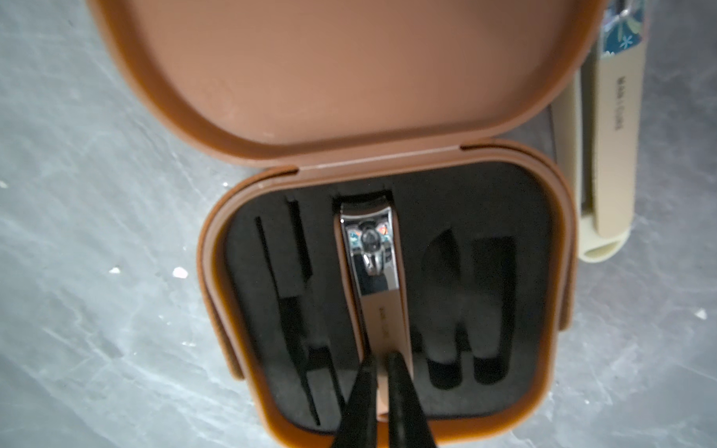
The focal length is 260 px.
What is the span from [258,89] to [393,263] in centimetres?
5.8

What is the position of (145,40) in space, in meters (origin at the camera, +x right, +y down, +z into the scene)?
(-0.050, -0.040, 0.064)

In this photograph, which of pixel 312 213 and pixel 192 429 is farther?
pixel 192 429

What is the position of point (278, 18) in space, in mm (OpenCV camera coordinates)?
(-19, -45, 62)

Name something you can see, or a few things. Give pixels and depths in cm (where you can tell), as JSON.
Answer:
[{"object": "brown-handled clipper", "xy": [378, 282], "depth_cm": 8.4}, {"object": "beige clipper", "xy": [611, 110], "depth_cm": 6.7}, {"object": "brown case", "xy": [558, 273]}]

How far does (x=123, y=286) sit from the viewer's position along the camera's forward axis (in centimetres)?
10.1

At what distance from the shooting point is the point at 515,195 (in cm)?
7.7

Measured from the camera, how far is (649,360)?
4.07 inches

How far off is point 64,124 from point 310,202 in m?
0.075

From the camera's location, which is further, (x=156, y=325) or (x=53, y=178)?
(x=156, y=325)

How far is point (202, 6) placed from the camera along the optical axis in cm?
6.1

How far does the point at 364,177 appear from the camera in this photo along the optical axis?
74 millimetres

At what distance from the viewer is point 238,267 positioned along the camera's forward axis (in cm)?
8.7

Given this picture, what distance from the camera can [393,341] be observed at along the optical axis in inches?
3.58

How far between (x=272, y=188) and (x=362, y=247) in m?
0.031

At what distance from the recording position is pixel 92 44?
0.073 m

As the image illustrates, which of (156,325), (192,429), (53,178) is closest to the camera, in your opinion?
(53,178)
